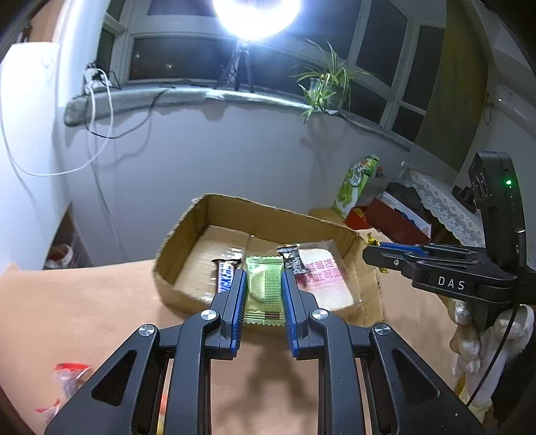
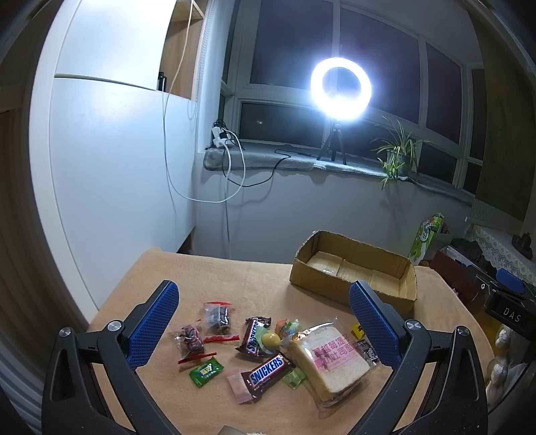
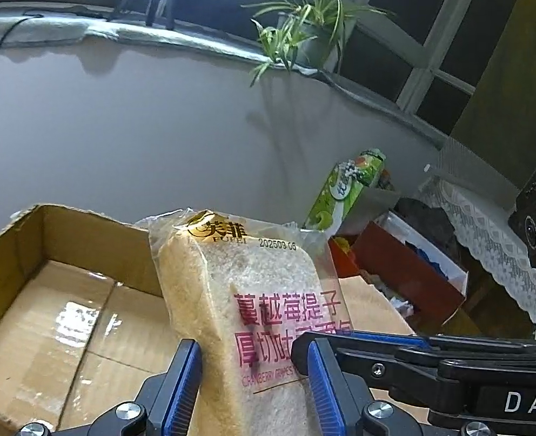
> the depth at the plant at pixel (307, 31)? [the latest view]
55.8cm.
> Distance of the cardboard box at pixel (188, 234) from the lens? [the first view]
27.0cm.
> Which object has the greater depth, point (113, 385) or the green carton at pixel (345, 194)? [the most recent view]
The green carton at pixel (345, 194).
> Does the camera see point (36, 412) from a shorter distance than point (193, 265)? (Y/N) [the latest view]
N.
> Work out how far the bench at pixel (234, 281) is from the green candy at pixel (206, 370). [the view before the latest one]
20.5cm.
